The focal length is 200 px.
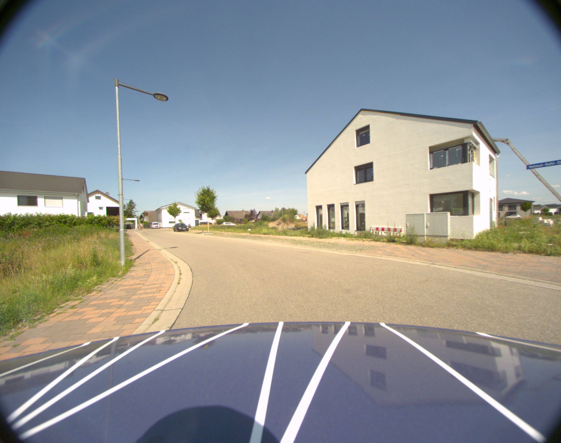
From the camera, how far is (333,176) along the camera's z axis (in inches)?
670

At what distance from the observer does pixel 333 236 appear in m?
13.6

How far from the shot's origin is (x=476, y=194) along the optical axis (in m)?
11.4

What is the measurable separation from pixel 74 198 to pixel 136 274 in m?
32.3

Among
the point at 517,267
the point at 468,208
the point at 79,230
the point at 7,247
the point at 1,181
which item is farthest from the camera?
the point at 1,181

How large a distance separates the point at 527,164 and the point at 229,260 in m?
17.9

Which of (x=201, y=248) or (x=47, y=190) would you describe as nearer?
(x=201, y=248)

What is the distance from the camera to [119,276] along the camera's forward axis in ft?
20.1

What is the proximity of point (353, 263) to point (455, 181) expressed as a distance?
871cm

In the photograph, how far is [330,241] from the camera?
1247 centimetres

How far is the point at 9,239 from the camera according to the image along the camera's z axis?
14.8 m

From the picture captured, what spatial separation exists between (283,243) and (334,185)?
7880mm

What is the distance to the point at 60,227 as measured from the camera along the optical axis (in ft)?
59.0

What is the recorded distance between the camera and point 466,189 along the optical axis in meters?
10.3

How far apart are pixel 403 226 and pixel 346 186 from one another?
25.6 ft

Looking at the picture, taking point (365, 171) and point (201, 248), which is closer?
point (201, 248)

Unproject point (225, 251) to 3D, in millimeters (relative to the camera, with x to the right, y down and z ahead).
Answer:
(-2986, 1493, 10510)

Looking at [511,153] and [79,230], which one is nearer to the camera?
[511,153]

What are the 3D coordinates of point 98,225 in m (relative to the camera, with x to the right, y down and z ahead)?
(-18.35, 0.16, 19.73)

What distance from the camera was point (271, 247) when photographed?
443 inches

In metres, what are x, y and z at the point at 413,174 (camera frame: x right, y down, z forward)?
(8.19, -3.09, 12.25)

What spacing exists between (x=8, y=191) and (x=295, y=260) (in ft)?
122

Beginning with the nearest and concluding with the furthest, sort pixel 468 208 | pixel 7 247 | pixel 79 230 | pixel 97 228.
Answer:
pixel 468 208, pixel 7 247, pixel 79 230, pixel 97 228
